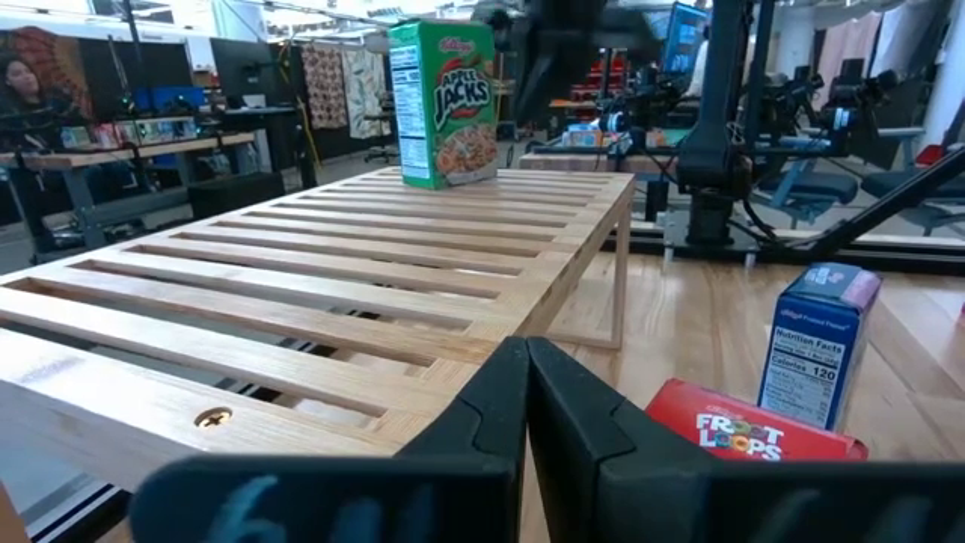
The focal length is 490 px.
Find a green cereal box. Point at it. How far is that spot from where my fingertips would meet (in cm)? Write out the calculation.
Where the fingertips would meet: at (531, 360), depth: about 11.0 cm
Green cereal box: at (441, 53), depth: about 36.2 cm
Ahead = object depth - fingertip depth = 36.2 - 11.0 = 25.2 cm
Right of the fingertips: about -4.4 cm
Down from the fingertips: about -18.4 cm
Distance = sqrt(ahead^2 + right^2 + down^2) = sqrt(25.2^2 + (-4.4)^2 + (-18.4)^2) = 31.5 cm
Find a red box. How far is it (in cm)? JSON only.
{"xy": [742, 432], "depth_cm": 17.6}
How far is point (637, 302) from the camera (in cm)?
57.7
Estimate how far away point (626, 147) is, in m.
1.720
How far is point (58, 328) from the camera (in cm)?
17.2
